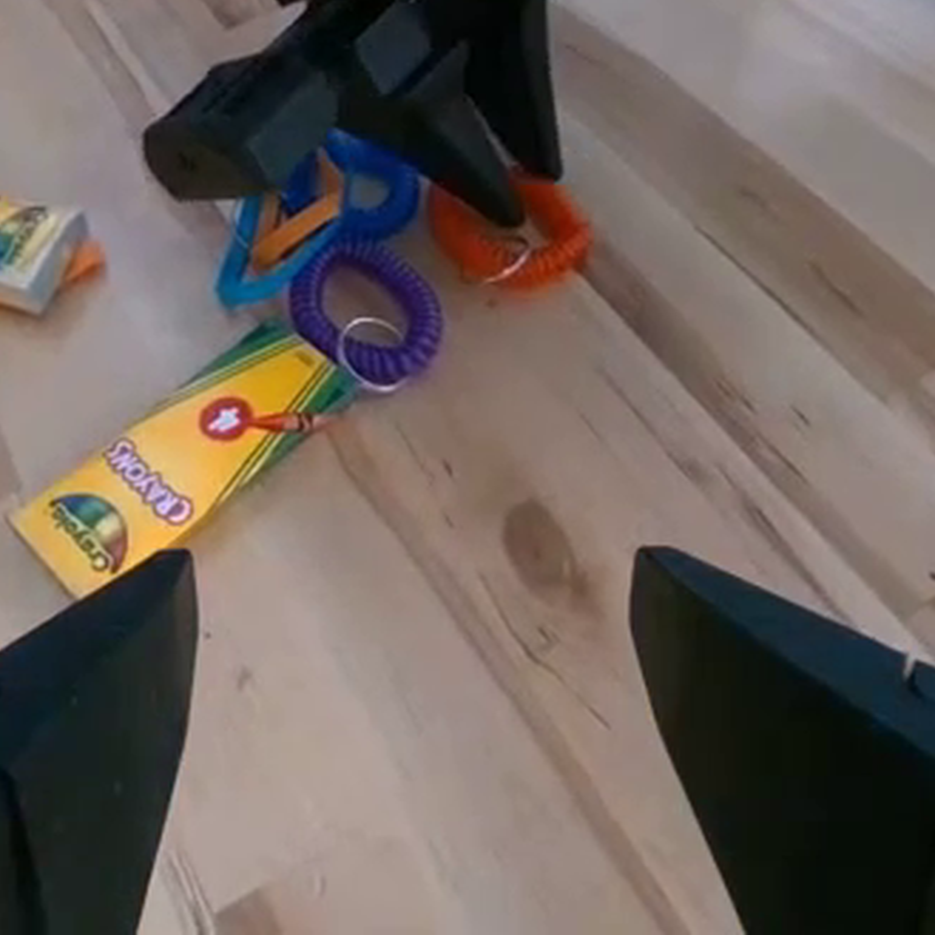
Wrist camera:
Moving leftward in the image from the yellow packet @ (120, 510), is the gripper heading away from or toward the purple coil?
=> away from
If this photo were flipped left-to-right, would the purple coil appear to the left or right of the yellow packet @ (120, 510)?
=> left
